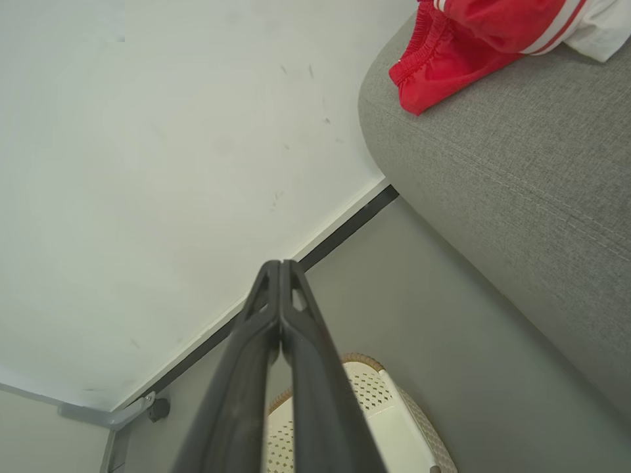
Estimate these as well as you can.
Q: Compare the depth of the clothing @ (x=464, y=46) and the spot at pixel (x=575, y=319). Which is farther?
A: The clothing @ (x=464, y=46) is the farther one.
